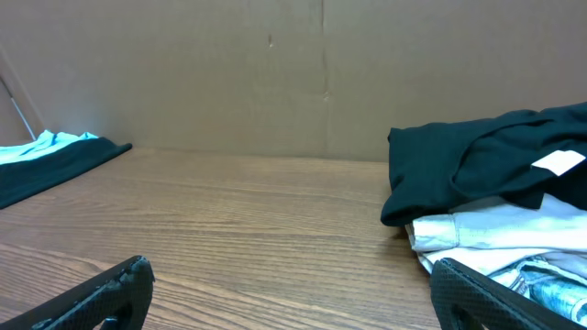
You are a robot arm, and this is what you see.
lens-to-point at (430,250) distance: 0.32 metres.
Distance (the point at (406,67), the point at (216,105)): 0.40 metres.
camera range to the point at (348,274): 0.34 metres.
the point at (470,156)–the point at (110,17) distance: 0.72 metres.
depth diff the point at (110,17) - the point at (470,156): 0.29 metres.
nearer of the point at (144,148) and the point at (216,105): The point at (216,105).
